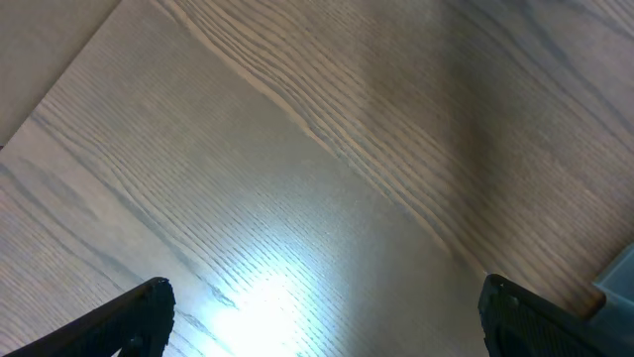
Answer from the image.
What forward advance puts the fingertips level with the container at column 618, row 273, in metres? 0.175 m
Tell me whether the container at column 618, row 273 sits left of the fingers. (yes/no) No
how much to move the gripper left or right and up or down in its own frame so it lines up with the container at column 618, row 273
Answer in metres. Right: 0.298 m, down: 0.152 m
